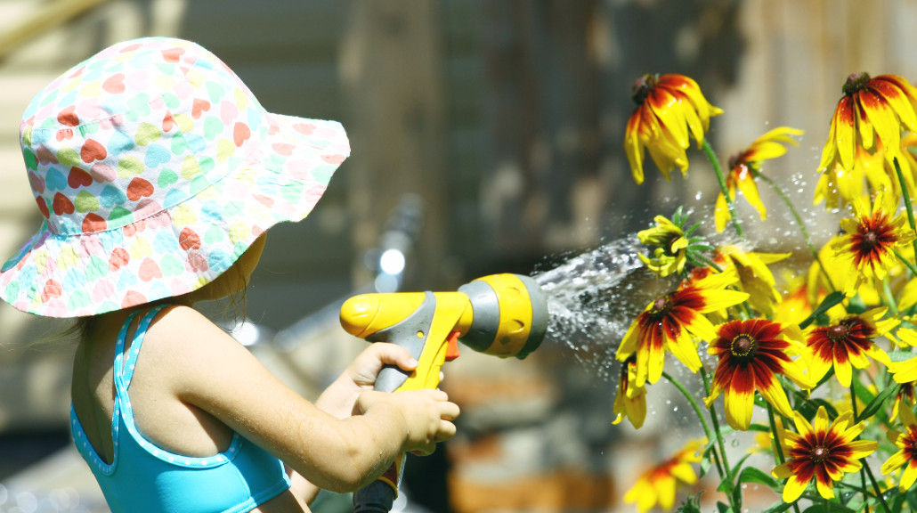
Operator: The yellow flower located at <677, 326> — how long is it?
Robot: 99 mm
Operator: How wide is the green stem located at <798, 222>, so I know how far to open the claw?
Robot: 5 mm
Operator: How far would I have to move to get from the yellow flower located at <677, 326> to the swimsuit strap located at <128, 365> in a straight line?
Robot: 406 mm
Operator: Length of the straight line joining the yellow spray nozzle located at <458, 312> and the green stem located at <798, 222>?
Robot: 275 mm
Operator: How wide is the swimsuit strap located at <128, 365>, for grasping purposes?
Robot: 13 mm
